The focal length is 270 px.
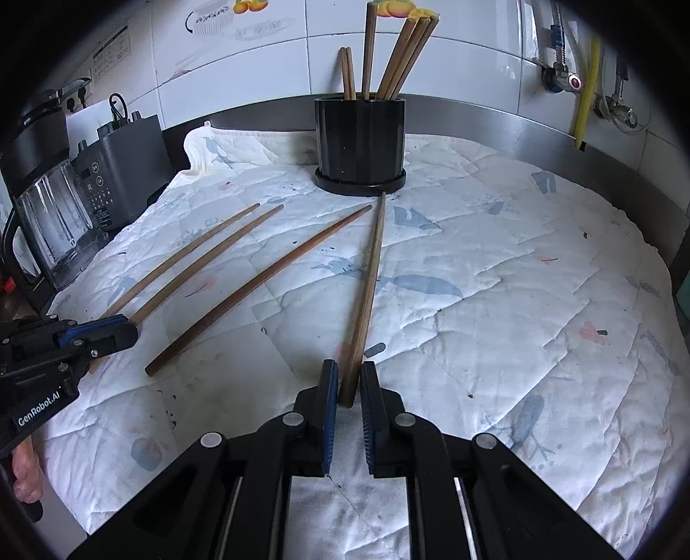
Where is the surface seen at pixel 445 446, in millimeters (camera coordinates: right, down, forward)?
(29, 44, 65)

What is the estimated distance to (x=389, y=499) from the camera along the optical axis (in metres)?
0.085

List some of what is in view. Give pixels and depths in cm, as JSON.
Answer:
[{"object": "quilted cloth", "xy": [518, 302], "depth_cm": 15.9}, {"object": "black holder", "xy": [360, 142], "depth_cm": 23.9}, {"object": "chopstick", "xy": [369, 275], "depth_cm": 17.6}]

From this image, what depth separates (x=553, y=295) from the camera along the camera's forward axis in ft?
0.531

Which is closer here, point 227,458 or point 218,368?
point 227,458

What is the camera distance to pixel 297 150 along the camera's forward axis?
363mm

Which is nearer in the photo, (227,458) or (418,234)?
(227,458)

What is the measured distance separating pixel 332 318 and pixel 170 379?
107 millimetres

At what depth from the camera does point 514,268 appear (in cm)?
18.6

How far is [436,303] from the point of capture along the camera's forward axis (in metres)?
0.162

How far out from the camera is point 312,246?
0.207 meters

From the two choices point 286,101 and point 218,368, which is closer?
point 218,368

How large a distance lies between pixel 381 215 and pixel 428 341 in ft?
0.459

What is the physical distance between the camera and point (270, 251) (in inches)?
8.19

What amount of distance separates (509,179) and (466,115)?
113mm

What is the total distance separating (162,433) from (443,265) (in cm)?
21.7

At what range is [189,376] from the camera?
0.128m

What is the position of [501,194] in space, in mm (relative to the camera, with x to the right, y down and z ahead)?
(205, -136, 288)
